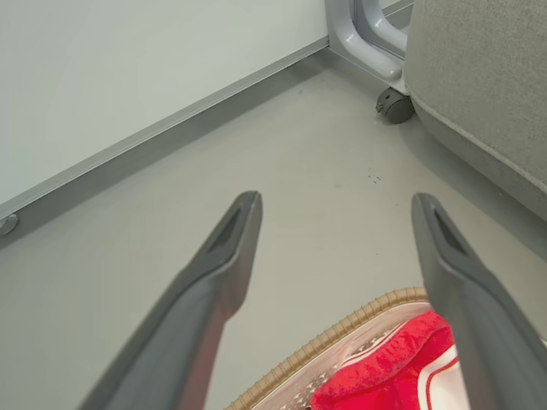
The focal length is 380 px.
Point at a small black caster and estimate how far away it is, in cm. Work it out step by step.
Pixel: (394, 106)
Opposite edges: (381, 93), (408, 119)
Size in the image = √((408 - 381)² + (119 - 93)²) = 37 px
Real size ≈ 6.1 cm
Distance from the camera = focal length · real size / size in the image = 380 · 6.1 / 37 = 62.6 cm
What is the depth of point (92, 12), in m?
0.410
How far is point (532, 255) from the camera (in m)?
0.457
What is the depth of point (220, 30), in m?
0.523
